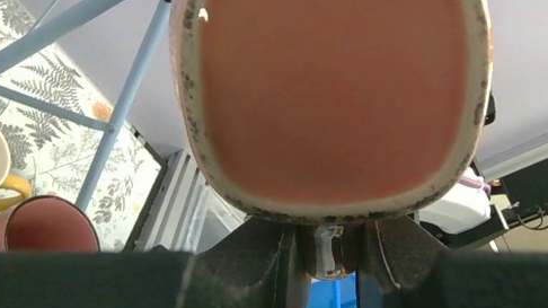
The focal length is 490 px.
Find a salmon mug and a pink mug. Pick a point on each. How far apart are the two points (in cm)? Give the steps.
Salmon mug: at (332, 44), depth ≈ 7.7 cm
Pink mug: at (43, 226), depth ≈ 40.5 cm
Gap across the image ≈ 27.3 cm
Depth gap = 40.5 - 7.7 = 32.8 cm
Total distance = sqrt(gap across the image^2 + depth gap^2) = sqrt(27.3^2 + 32.8^2) = 42.7 cm
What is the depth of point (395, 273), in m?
0.070
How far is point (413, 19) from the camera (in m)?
0.077
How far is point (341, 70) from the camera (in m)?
0.079
